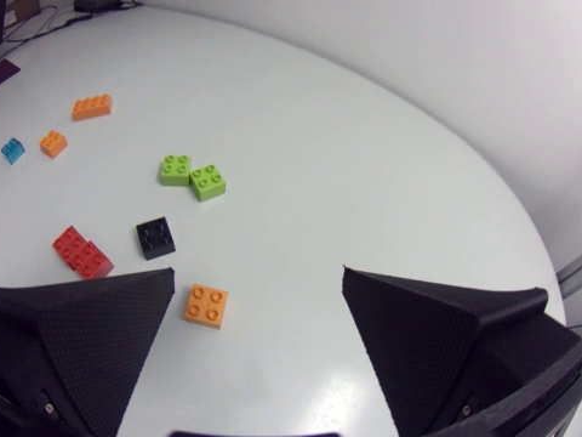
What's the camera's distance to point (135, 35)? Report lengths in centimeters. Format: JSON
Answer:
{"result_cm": 51.1}
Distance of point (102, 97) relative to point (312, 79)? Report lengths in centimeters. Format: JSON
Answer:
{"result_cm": 39.8}
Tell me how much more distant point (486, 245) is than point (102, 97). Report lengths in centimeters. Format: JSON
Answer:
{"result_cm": 5.6}
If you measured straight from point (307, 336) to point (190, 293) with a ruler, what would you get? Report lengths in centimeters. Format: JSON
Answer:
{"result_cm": 11.3}
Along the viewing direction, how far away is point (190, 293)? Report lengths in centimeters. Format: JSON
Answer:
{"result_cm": 21.8}
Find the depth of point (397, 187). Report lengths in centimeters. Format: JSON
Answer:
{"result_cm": 38.6}
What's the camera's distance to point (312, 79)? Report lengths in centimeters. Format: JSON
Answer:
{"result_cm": 51.4}
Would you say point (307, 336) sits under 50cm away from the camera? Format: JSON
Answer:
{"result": true}
